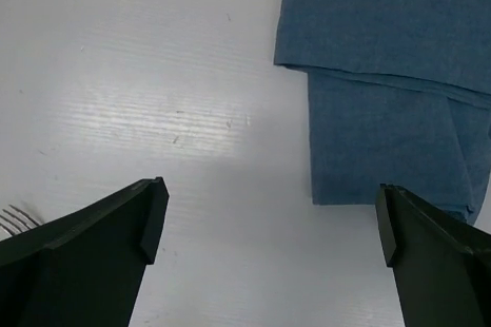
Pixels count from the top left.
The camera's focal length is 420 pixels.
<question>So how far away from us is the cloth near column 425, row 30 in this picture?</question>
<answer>About 358 millimeters</answer>
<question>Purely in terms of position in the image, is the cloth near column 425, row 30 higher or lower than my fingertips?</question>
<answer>Higher</answer>
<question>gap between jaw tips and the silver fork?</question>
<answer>About 315 millimeters</answer>
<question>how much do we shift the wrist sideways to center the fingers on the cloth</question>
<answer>Right: 125 millimeters</answer>
